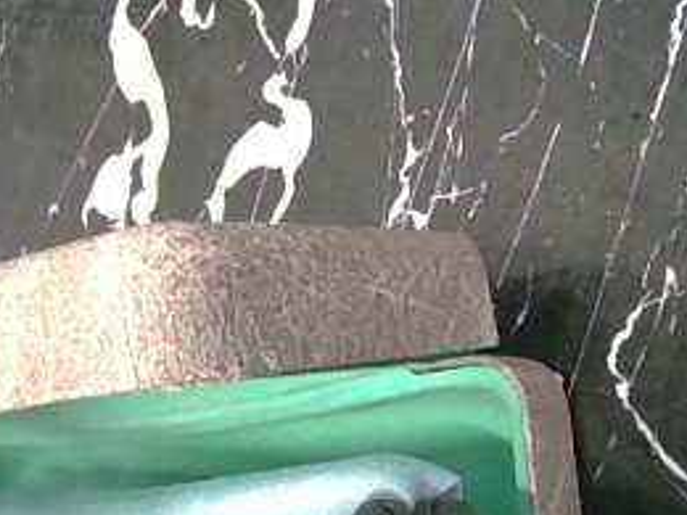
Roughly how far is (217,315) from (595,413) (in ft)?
0.26

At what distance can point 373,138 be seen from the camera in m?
0.19

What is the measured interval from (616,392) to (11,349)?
3.55 inches

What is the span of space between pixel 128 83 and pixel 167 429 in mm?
79

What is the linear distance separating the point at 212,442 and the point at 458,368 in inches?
2.47

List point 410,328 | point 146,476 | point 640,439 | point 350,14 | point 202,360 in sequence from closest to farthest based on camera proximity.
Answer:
point 202,360
point 410,328
point 640,439
point 350,14
point 146,476

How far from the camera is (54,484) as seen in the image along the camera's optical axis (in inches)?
9.50

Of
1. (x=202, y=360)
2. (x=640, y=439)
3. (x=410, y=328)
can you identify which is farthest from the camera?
(x=640, y=439)

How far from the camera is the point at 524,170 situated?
0.17 m

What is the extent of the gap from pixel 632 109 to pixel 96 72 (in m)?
0.13

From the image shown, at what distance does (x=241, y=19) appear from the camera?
216mm

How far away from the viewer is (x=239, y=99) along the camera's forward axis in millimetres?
215

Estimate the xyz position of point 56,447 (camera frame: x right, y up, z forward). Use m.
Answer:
(-0.062, -0.042, 0.229)

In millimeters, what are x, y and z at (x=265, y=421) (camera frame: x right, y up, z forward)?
(-14, -30, 191)

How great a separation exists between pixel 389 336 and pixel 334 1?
9.3cm

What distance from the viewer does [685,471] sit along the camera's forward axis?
15.1 centimetres

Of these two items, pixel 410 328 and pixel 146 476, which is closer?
pixel 410 328

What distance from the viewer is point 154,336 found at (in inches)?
4.09

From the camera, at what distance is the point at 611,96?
0.16 metres

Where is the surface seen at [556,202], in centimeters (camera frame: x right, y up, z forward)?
(3.4, 0.9, 16.8)

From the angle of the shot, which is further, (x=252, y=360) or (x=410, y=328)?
(x=410, y=328)

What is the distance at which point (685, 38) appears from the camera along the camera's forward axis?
0.512ft

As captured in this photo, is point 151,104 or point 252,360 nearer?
point 252,360
